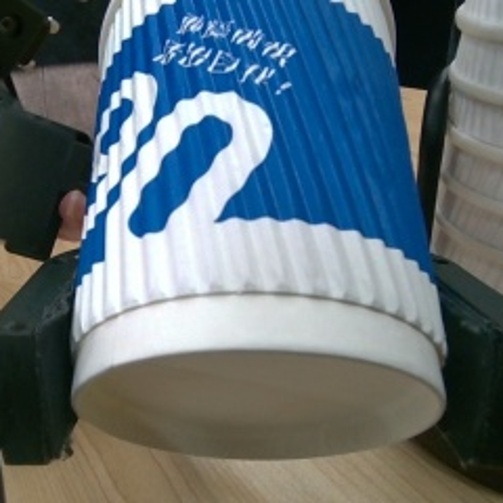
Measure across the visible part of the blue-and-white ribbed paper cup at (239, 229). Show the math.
Real span: about 5.3 cm
Edges: (84, 229), (424, 229)
Apparent span = 424 - 84 = 340 px
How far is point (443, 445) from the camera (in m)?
0.17
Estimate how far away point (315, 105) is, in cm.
6.8
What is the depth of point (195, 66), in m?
0.07
